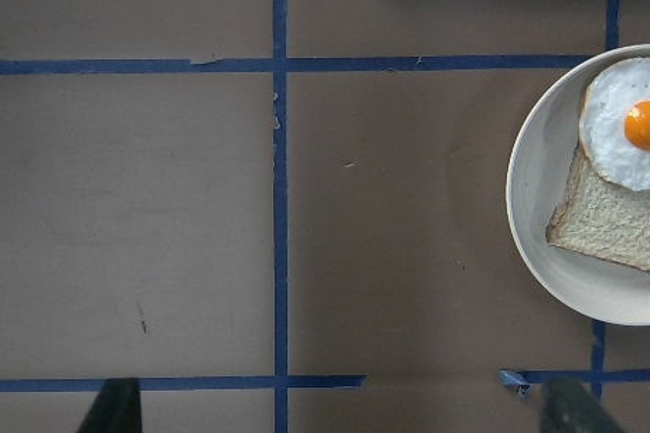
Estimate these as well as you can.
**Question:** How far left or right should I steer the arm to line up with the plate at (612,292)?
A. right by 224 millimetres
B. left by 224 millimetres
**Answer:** A.

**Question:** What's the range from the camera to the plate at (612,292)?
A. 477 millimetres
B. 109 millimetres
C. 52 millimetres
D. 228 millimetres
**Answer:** A.

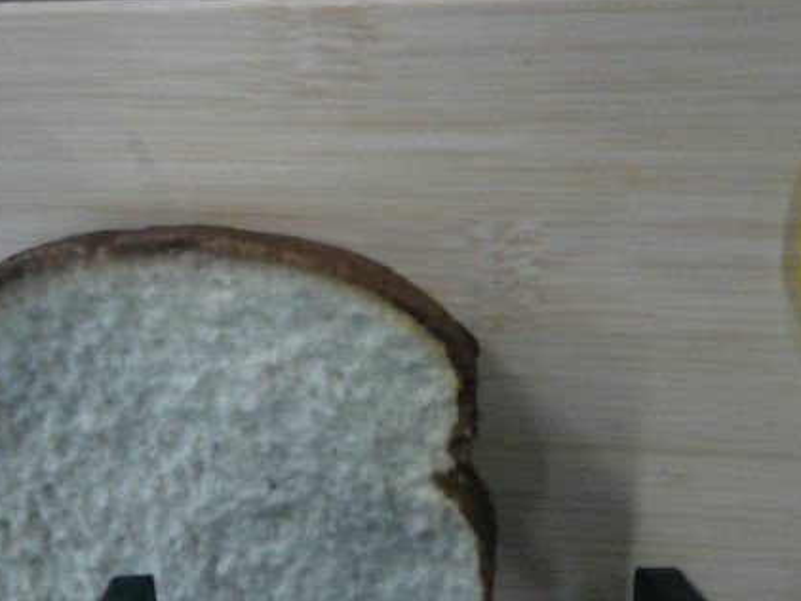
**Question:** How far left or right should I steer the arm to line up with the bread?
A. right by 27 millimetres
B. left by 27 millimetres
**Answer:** B.

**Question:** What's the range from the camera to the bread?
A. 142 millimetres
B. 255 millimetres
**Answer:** A.

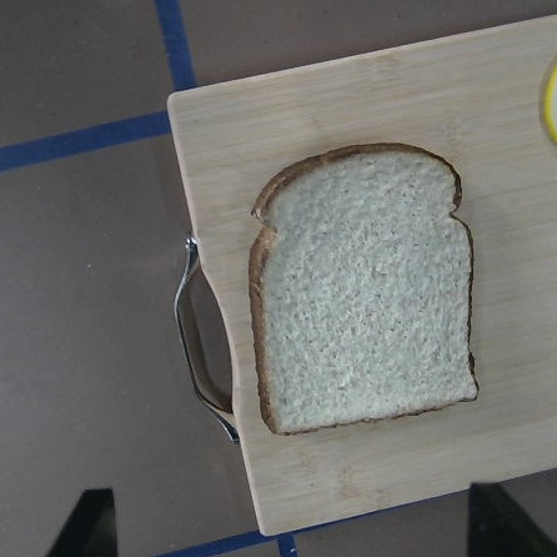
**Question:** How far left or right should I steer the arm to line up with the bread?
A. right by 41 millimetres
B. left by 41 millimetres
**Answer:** A.

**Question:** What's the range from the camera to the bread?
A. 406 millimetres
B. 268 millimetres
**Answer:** B.

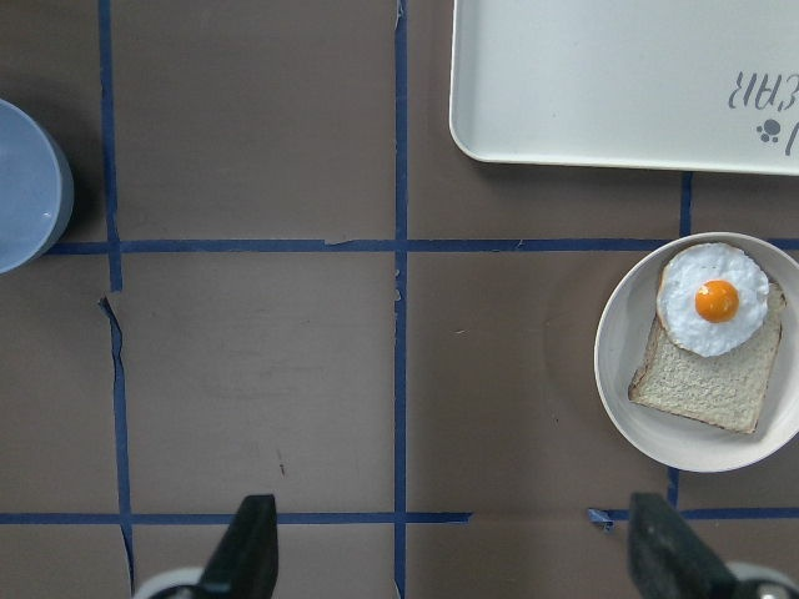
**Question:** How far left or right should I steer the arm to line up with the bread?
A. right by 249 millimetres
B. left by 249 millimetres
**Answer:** A.

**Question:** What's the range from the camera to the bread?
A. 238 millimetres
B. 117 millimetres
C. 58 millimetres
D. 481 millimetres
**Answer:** D.

